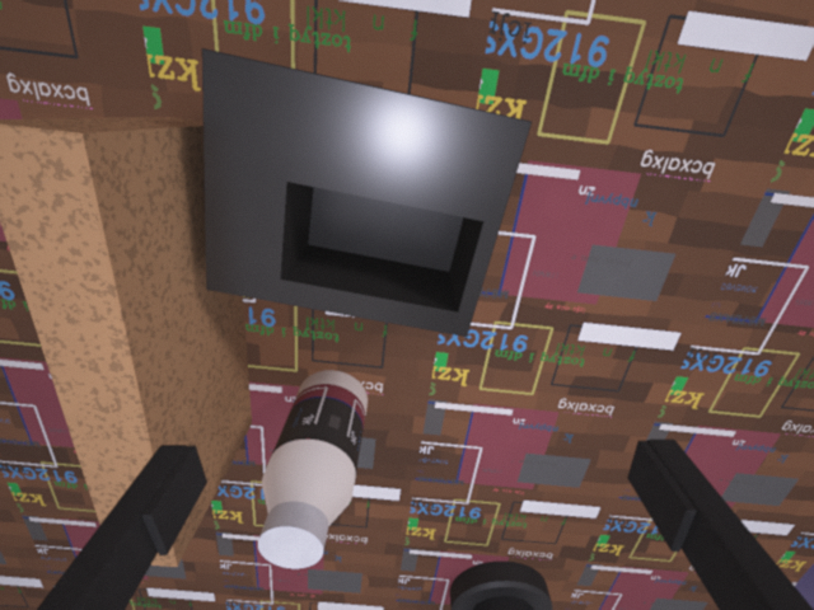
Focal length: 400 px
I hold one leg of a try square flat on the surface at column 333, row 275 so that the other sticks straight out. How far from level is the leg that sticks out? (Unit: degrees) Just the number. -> 0
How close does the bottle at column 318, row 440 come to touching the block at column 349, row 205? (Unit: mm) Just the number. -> 74
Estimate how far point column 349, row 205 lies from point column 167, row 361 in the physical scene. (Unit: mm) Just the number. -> 116
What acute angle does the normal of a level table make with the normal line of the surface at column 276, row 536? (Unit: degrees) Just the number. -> 0
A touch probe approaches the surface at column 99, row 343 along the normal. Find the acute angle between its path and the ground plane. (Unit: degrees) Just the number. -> 90
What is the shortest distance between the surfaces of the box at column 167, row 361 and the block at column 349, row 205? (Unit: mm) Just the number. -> 7
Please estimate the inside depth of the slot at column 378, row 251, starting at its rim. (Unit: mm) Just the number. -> 54
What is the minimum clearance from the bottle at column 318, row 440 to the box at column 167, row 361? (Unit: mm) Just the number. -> 33
